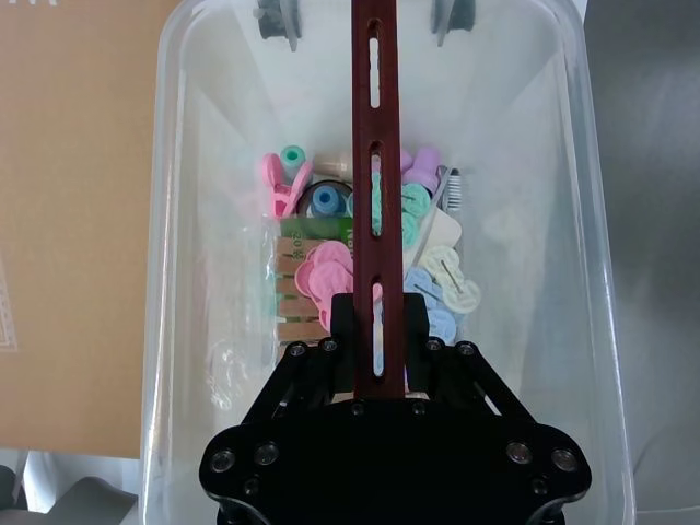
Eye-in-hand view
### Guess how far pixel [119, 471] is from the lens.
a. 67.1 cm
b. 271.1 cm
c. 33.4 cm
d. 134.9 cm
a

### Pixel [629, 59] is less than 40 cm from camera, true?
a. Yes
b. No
b

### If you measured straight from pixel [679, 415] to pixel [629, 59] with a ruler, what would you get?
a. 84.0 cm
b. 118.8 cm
a

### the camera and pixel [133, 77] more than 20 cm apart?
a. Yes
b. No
a

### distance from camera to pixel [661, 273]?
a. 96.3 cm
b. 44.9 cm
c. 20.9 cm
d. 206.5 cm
a

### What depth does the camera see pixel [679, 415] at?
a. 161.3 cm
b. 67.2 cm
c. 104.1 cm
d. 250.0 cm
c

